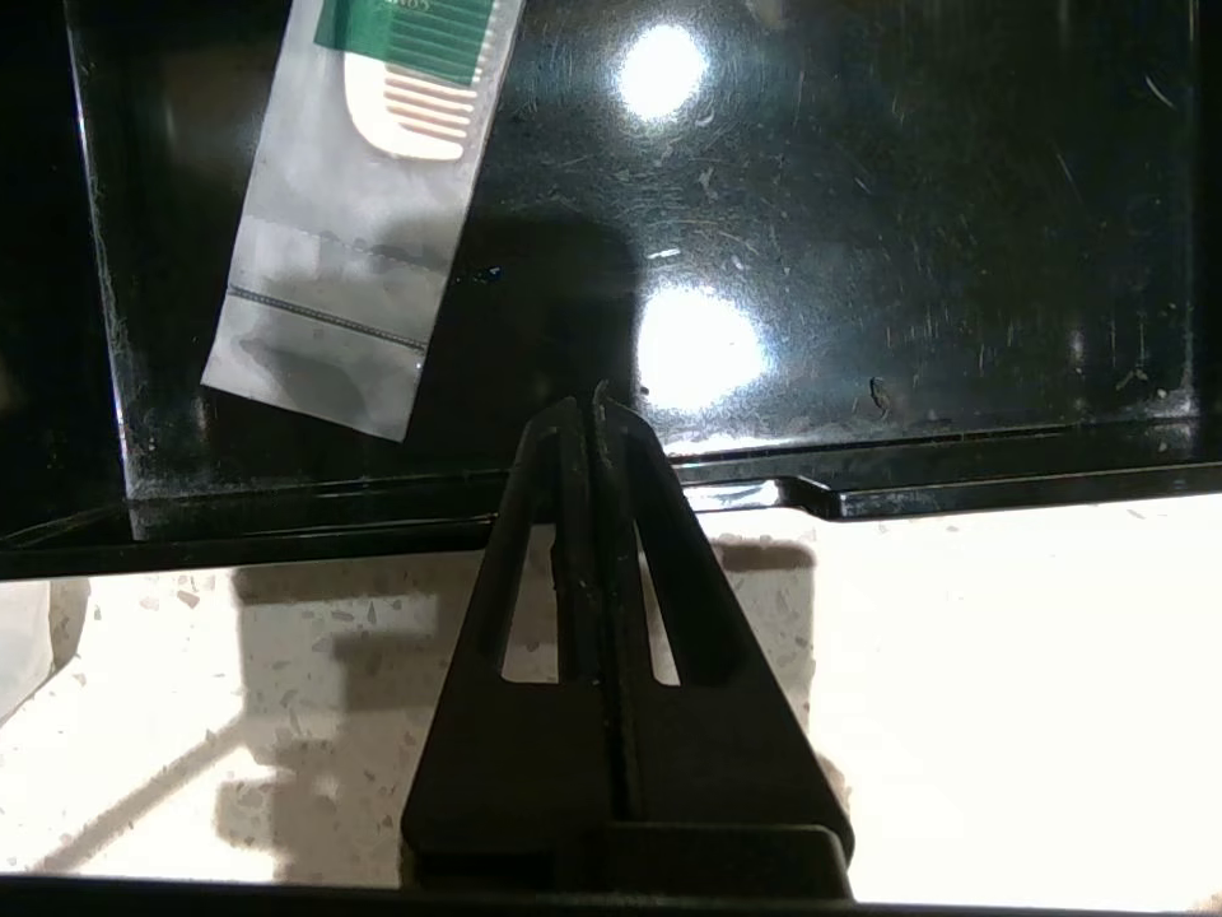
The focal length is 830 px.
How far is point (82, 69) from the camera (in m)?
0.151
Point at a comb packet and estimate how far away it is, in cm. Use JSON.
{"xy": [351, 215], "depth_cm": 15.3}
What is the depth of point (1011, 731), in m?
0.161
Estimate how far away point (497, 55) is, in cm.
14.7
